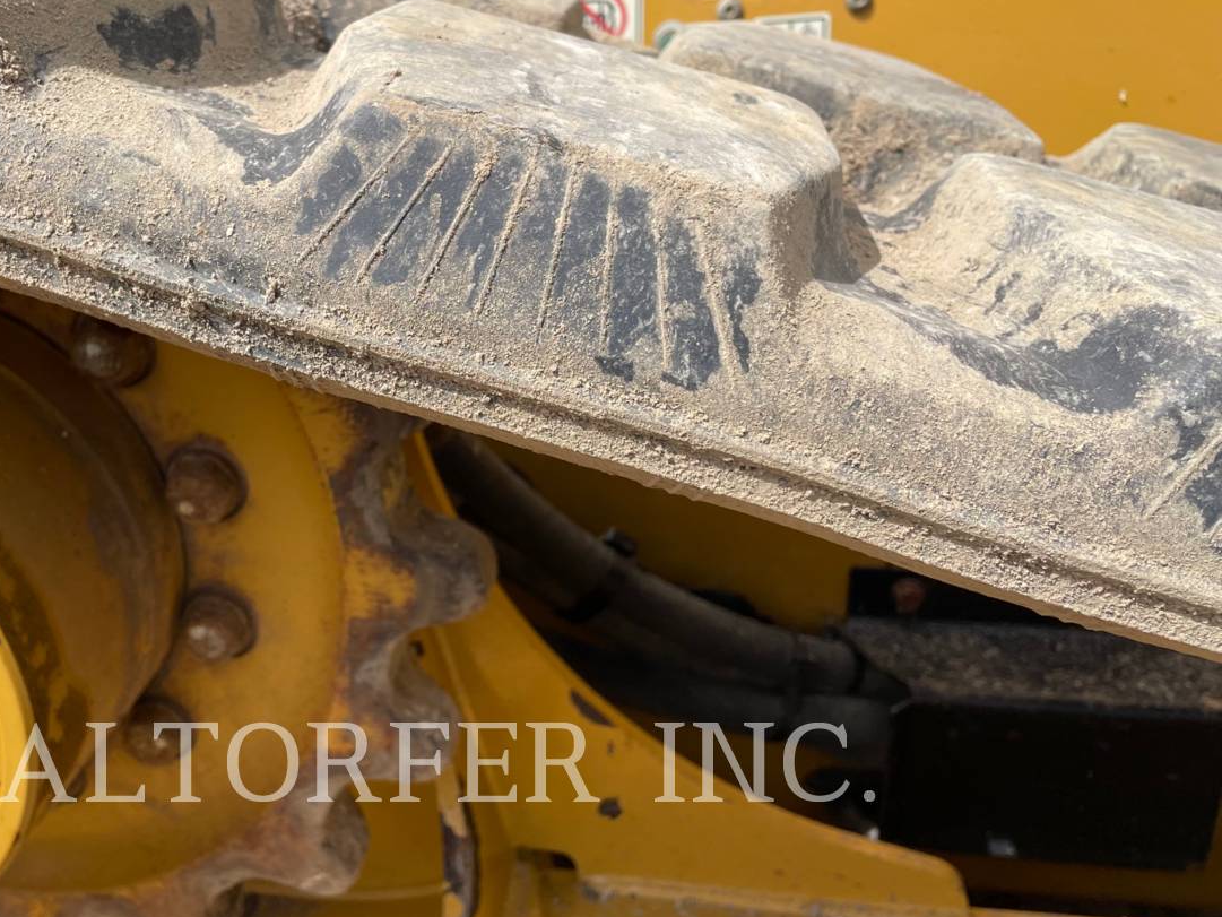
Question: Estimate the camera's range to the black hydraulic hose at pixel (x=630, y=588). Answer in mm. No need to be exact. Tell me briefly.
Answer: The black hydraulic hose at pixel (x=630, y=588) sits about 968 mm away.

Question: How long would a straight line from the point at (x=396, y=235) to the point at (x=809, y=606) be (mm)? No need to be exact. Tell me briefly.
Answer: Looks like 483 mm.

Question: When you look at this picture and think about how far things are from the camera, which would you say is nearer, the point at (x=312, y=228) or the point at (x=809, y=606)? Tell me briefly.
Answer: That's the point at (x=312, y=228).

Question: Please tell me the depth of the point at (x=424, y=378) as seen from the camera. Answer in mm. No need to be exact. Tell me briefly.
Answer: Somewhere near 581 mm.

Question: How far is the point at (x=312, y=228) away from the black hydraulic hose at pixel (x=630, y=588) (mm)? No need to be exact. Tell me briefly.
Answer: About 433 mm, straight-line.

Question: How far into the scene is the point at (x=396, y=235), counting from the camera (mm)? No need to be exact. Tell me briefly.
Answer: About 580 mm.

